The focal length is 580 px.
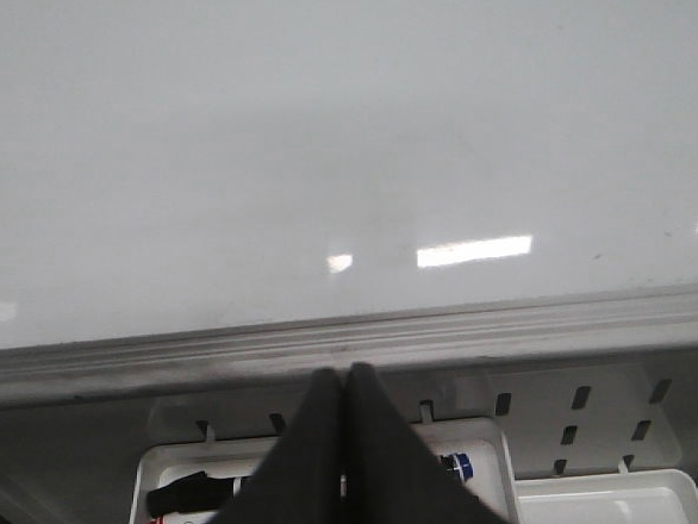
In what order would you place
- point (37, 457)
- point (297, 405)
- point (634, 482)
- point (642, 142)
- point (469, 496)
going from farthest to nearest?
point (634, 482), point (37, 457), point (297, 405), point (642, 142), point (469, 496)

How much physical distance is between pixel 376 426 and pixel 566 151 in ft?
0.422

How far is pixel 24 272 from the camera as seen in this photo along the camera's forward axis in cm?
19.9

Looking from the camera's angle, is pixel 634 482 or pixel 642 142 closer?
pixel 642 142

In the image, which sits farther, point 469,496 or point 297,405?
point 297,405

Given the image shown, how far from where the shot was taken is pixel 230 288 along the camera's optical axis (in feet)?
0.637

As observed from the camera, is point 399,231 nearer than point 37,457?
Yes

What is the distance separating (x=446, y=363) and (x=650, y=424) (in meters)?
0.199

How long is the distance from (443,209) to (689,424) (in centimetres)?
23.0

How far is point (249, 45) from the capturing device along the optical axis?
188 millimetres

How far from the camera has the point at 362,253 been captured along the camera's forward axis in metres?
0.190

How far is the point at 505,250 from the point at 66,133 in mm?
149

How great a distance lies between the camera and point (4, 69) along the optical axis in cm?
19.3

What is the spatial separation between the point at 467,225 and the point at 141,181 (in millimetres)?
108

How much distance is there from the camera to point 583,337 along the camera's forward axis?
18.0cm

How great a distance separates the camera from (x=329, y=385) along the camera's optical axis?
0.104 metres

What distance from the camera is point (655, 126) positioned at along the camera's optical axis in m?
0.181

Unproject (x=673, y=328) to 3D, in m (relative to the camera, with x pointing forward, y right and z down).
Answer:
(0.178, 0.098, 0.020)

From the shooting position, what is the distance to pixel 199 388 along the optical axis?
193 millimetres

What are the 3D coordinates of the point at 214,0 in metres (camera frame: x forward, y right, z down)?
(0.188, -0.043, -0.084)

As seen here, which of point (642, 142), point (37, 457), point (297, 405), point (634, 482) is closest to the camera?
point (642, 142)

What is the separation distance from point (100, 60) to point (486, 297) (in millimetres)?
147

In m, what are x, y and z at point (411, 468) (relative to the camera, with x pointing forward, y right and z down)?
(0.078, 0.008, 0.027)
